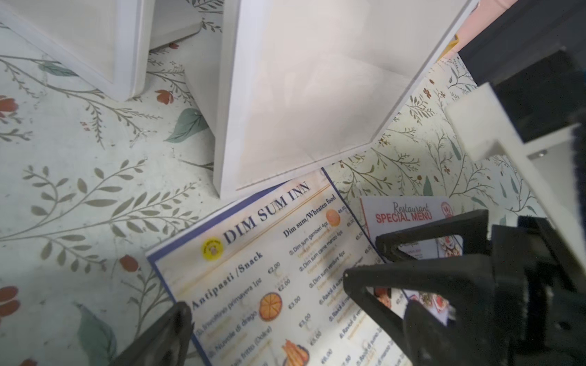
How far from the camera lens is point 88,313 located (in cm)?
11.1

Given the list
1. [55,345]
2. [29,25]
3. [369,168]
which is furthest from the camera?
[369,168]

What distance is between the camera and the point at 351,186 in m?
0.21

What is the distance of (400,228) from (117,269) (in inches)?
8.62

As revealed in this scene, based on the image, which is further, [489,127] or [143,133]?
[143,133]

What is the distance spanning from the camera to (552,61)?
0.303ft

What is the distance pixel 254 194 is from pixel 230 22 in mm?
106

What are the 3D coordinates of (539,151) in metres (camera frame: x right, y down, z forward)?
(0.105, -0.012, 0.097)

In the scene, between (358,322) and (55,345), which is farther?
(358,322)

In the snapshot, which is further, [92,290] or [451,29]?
[451,29]

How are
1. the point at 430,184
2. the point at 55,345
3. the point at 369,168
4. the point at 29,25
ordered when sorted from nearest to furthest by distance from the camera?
the point at 55,345 → the point at 29,25 → the point at 369,168 → the point at 430,184

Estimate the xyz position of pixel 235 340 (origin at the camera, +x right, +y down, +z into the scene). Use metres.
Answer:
(-0.032, 0.083, 0.133)

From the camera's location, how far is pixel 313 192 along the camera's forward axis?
0.19 meters

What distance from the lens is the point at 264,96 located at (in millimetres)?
110

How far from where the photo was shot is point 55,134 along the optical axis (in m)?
0.13

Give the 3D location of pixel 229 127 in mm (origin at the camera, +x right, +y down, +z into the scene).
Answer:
(-30, -25, 110)

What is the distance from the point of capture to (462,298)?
0.350 ft

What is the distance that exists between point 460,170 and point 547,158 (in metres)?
0.25

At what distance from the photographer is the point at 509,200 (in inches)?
13.58

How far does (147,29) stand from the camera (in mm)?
123

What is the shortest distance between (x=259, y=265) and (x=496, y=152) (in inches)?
5.54

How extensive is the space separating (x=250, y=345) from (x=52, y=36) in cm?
20.2

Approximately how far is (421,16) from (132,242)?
199 millimetres
